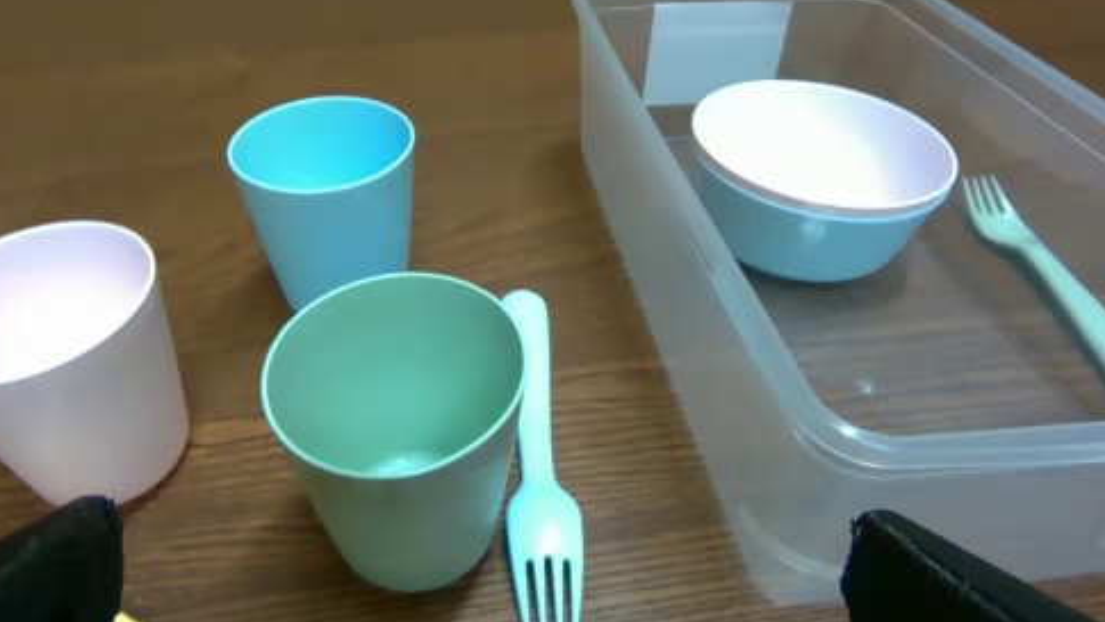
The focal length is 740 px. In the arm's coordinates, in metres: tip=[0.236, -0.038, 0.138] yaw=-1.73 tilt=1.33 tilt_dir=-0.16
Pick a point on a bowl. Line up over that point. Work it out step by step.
Bowl: at (823, 169)
Spot straight below the gripper: below the picture
Offset right in the picture ≈ 0.171 m
Offset up in the picture ≈ 0.276 m
Picture right, in the arm's axes = (cos(yaw), sin(yaw)) = (cos(-1.73), sin(-1.73)) = (-0.159, -0.987)
Picture up, in the arm's axes = (-sin(yaw), cos(yaw)) = (0.987, -0.159)
Move = offset right × picture right + offset up × picture up = 0.171 × (-0.159, -0.987) + 0.276 × (0.987, -0.159) = (0.245, -0.213) m
Goal = tip + move = (0.236, -0.038) + (0.245, -0.213) = (0.481, -0.251) m
Distance to move = √(0.245² + (-0.213)²) = 0.325 m
Already lined up (within 0.02 m)? 0.325 ≥ 0.02, so no
